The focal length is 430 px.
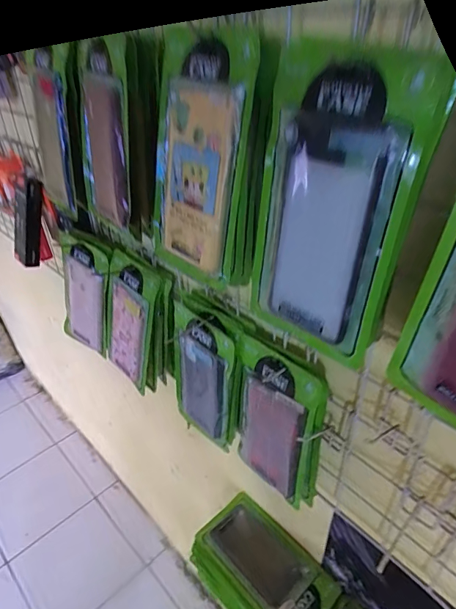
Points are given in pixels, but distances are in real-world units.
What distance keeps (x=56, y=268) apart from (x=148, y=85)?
598mm

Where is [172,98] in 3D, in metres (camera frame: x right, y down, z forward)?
(-0.050, -0.184, 0.383)

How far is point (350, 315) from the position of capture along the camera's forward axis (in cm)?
31.3

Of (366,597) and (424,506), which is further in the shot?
(366,597)

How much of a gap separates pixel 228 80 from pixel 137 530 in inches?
53.99

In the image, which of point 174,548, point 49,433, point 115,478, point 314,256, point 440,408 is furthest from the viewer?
point 49,433

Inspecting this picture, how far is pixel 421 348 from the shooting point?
0.27m

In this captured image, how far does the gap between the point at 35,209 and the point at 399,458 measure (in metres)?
0.62

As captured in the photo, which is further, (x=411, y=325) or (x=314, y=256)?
(x=314, y=256)

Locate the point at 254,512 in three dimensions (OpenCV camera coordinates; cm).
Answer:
(4.3, 34.4, 70.6)

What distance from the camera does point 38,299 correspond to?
1461 millimetres

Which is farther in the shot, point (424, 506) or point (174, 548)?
point (174, 548)

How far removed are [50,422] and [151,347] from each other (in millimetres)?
1201

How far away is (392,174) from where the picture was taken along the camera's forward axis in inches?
10.40

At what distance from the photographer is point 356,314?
0.31 m

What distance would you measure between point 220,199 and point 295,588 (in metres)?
0.58

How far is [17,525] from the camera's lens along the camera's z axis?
1.35 metres

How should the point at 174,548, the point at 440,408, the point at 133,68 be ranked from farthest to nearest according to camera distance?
the point at 174,548, the point at 133,68, the point at 440,408

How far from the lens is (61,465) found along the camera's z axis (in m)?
1.49

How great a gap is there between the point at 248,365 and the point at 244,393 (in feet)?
0.18

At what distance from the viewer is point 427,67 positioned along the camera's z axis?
0.755ft

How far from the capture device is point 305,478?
517mm

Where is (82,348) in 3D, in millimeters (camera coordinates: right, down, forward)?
(-517, 155, 1516)
